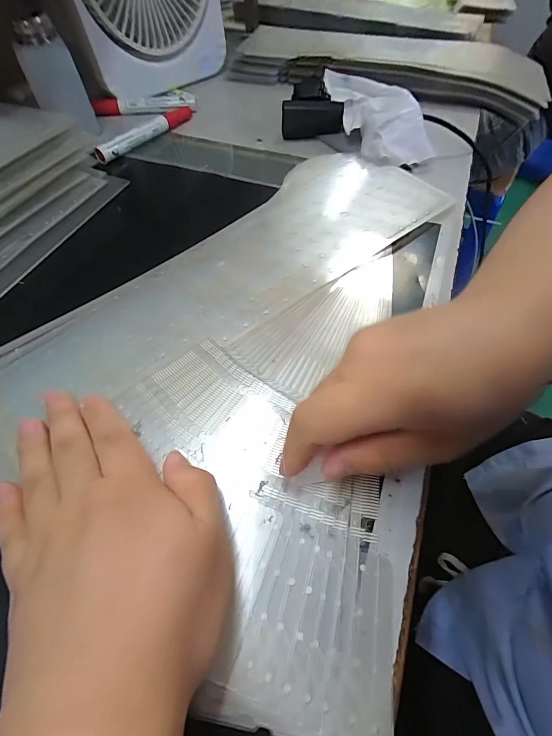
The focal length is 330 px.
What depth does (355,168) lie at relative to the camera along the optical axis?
0.354 meters

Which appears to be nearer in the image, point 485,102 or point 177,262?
point 177,262

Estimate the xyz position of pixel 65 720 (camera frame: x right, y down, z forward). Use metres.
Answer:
(-0.058, 0.096, 0.088)

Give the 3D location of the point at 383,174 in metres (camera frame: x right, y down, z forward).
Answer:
(0.112, -0.202, 0.354)

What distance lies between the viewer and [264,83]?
493mm

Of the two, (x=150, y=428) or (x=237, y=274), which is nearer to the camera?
(x=150, y=428)

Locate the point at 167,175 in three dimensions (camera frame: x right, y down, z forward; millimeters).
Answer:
(-124, -220, 387)

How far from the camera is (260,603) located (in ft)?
0.512

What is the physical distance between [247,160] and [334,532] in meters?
0.393

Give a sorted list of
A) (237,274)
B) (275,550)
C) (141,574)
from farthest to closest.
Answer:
(237,274) → (275,550) → (141,574)

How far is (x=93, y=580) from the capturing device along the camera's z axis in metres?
0.124

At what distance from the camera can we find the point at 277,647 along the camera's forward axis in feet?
0.485

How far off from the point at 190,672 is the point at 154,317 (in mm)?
208

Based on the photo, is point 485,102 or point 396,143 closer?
point 396,143

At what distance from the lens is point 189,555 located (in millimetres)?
135

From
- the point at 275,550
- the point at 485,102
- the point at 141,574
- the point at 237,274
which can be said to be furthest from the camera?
the point at 485,102

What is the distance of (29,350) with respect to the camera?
238 millimetres

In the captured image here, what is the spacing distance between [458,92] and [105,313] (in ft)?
1.739

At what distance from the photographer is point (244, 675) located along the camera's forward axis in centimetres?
14.2

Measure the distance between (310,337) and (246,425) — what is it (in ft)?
0.259

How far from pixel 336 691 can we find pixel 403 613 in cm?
4.4

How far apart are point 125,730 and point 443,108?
62.6cm

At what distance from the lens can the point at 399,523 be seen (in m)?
0.177
